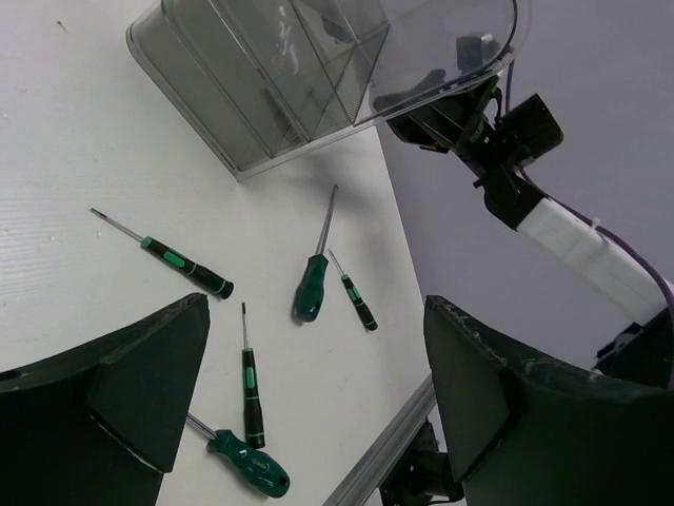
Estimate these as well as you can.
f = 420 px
depth reading for the surface at column 97, row 419	8.0 cm
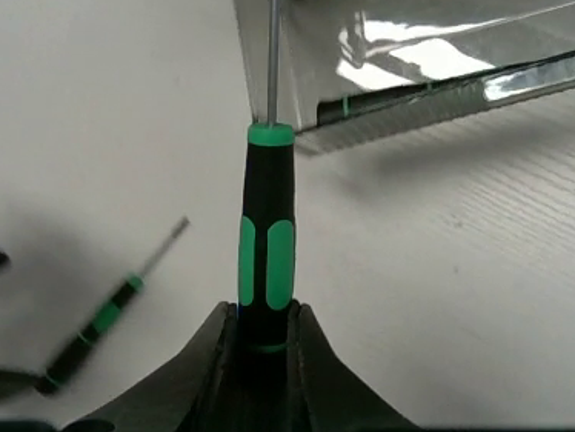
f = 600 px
depth reading for the surface at column 491, row 388	29.3 cm
